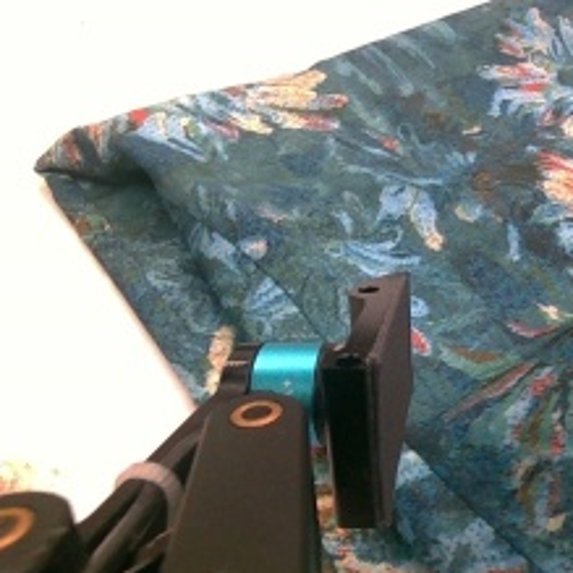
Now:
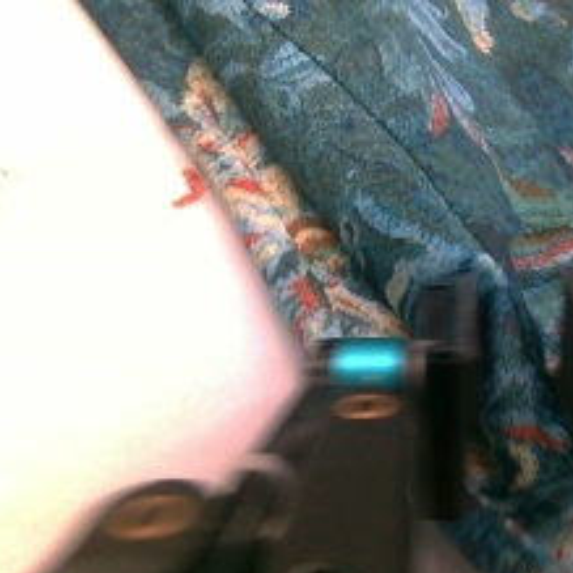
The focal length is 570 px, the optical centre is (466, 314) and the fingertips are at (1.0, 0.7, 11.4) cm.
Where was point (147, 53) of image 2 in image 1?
[176, 337]
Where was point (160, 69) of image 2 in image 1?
[187, 352]
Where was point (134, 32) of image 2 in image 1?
[165, 318]
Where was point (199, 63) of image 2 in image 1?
[220, 338]
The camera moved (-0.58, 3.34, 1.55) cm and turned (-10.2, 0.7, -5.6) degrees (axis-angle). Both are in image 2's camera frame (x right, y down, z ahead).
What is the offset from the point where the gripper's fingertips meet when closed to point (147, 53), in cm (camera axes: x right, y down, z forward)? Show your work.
Same point in image 1: (176, 337)
Lens distortion: small
Without the rotation = (176, 337) rotated by (10.2, -0.7, 5.6) degrees = (167, 205)
Parallax in y = 205 - 53 = 152 px
Pixels from centre = 205 - 314 = -109 px
Depth = (focal length * move down - pixels from centre * move ahead) / parallax = (570 * 3.34 - (-109) * 1.55) / 152 = (1903.8 - (-168.95)) / 152 = 2072.75 / 152 = 13.6 cm
Right of the camera = (x - centre x) * depth / focal length = (147 - 466) * 13.6 / 570 = -7.6 cm
Down from the camera = (y - centre y) * depth / focal length = (53 - 314) * 13.6 / 570 = -6.2 cm
Offset = (right, down, depth) - fingertips = (-7.6, -6.2, 13.6) - (1.0, 0.7, 11.4) = (-8.6, -6.9, 2.2) cm
Would closing now pinch that exact spot? no
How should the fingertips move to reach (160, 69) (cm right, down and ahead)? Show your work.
Same point in image 1: (187, 352)
Lens distortion: small
Without the rotation = (187, 352) rotated by (10.2, -0.7, 5.6) degrees = (179, 222)
Parallax in y = 222 - 69 = 153 px
Pixels from centre = 222 - 314 = -92 px
Depth = (focal length * move down - pixels from centre * move ahead) / parallax = (570 * 3.34 - (-92) * 1.55) / 153 = (1903.8 - (-142.6)) / 153 = 2046.4 / 153 = 13.4 cm
Right of the camera = (x - centre x) * depth / focal length = (160 - 466) * 13.4 / 570 = -7.2 cm
Down from the camera = (y - centre y) * depth / focal length = (69 - 314) * 13.4 / 570 = -5.8 cm
Offset = (right, down, depth) - fingertips = (-7.2, -5.8, 13.4) - (1.0, 0.7, 11.4) = (-8.2, -6.5, 2.0) cm
Would closing now pinch that exact spot? no
